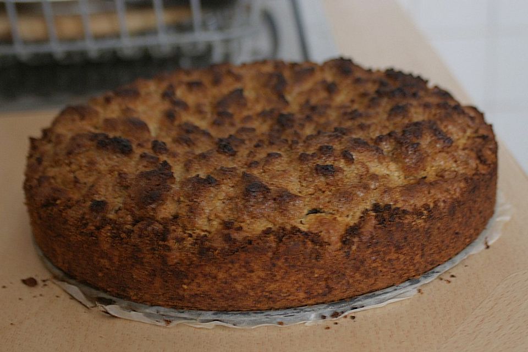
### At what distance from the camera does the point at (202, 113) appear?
The point at (202, 113) sits 625 millimetres from the camera.

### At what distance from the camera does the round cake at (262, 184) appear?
The round cake at (262, 184) sits 528 millimetres from the camera.

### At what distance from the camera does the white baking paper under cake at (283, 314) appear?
The white baking paper under cake at (283, 314) sits 524 millimetres from the camera.

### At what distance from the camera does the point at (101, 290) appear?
The point at (101, 290) sits 545 millimetres from the camera.

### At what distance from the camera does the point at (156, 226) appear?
The point at (156, 226) sits 517 millimetres from the camera.

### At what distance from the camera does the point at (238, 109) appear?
The point at (238, 109) sits 627 millimetres from the camera.

